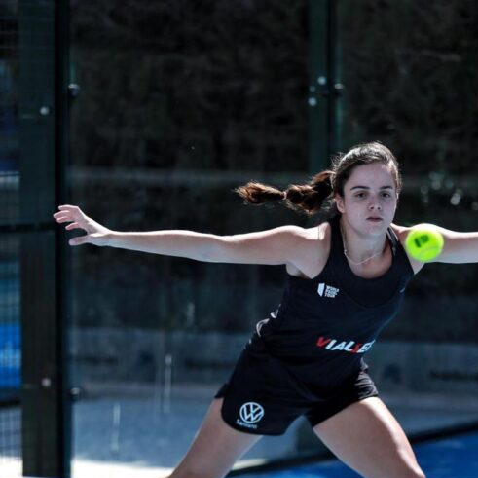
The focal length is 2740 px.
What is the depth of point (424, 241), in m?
8.46
